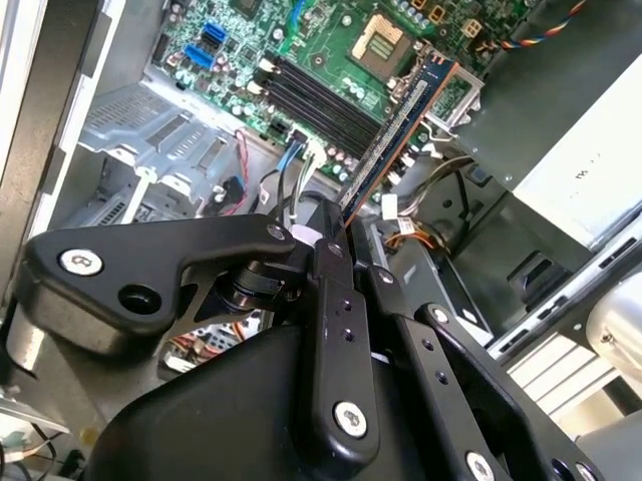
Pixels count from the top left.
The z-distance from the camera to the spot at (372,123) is 36 cm.
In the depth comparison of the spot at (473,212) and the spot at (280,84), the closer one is the spot at (280,84).
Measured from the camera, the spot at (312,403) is 6 cm away.
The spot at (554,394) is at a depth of 61 cm.
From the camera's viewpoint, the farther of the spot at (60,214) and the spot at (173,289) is the spot at (60,214).
